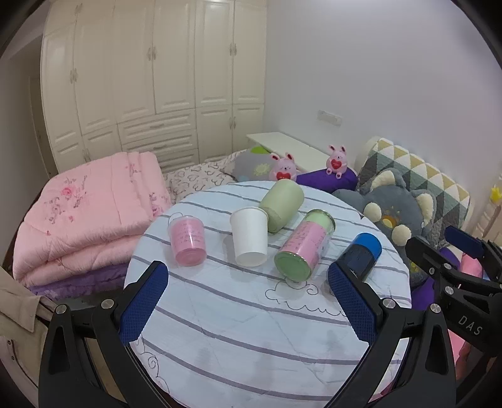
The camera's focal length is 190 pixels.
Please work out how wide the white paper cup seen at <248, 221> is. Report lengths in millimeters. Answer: 59
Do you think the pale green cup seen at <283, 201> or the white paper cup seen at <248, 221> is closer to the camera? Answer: white paper cup
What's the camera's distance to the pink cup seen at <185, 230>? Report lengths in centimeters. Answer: 31.5
